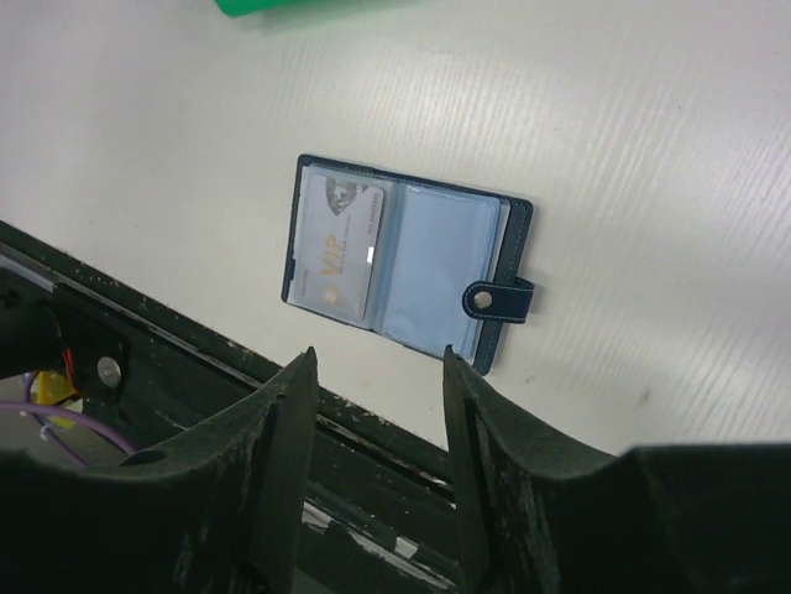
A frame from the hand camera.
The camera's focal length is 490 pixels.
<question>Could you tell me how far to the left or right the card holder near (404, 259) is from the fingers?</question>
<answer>Right 1.1 cm</answer>
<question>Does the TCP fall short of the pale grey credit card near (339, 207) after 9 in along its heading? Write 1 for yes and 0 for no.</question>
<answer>0</answer>
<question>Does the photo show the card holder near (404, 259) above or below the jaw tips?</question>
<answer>Above</answer>
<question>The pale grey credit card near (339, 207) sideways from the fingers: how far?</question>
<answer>Left 3.0 cm</answer>
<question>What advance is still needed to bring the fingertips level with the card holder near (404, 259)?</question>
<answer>12.8 cm</answer>
